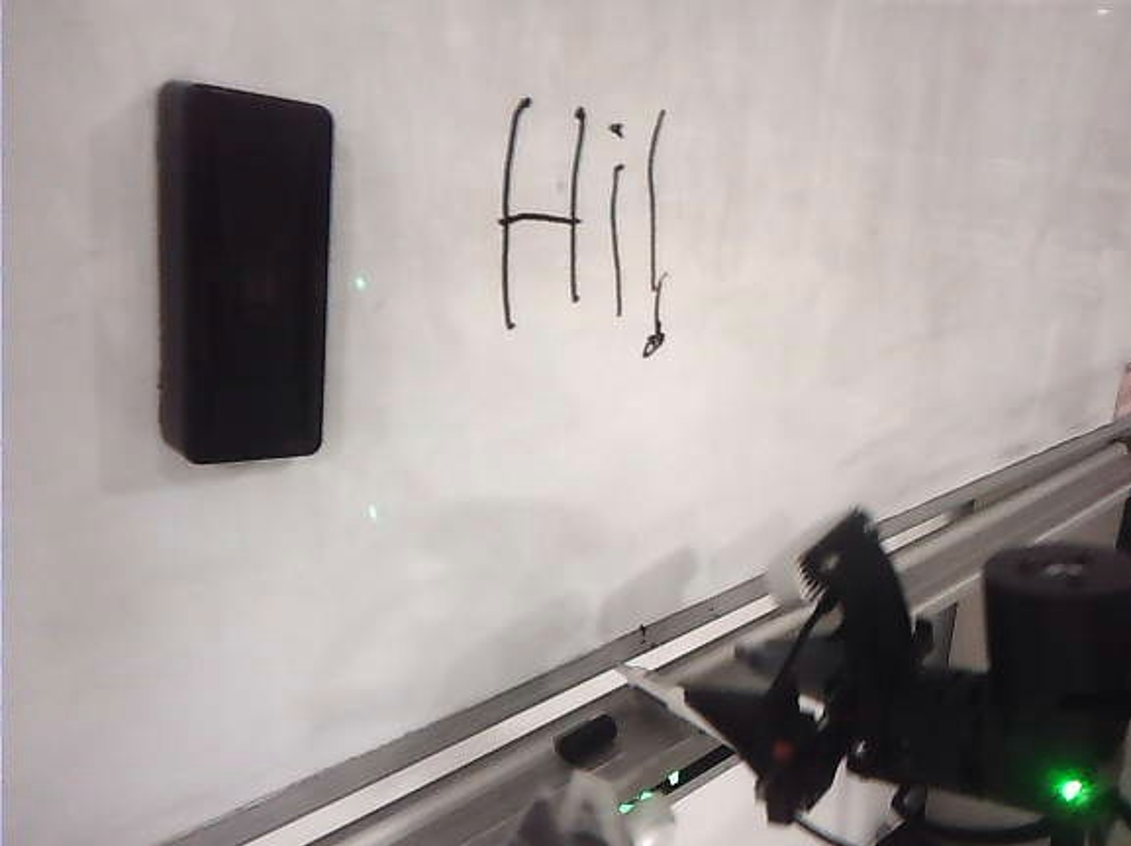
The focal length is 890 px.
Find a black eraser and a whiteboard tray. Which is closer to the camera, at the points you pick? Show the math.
Black eraser: pixel (245, 273), depth ≈ 30.4 cm
Whiteboard tray: pixel (1020, 516), depth ≈ 81.2 cm
Depths: 30.4 < 81.2
Answer: black eraser
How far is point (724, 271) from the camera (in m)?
0.49
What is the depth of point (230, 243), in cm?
29.7
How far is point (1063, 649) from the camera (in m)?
0.34
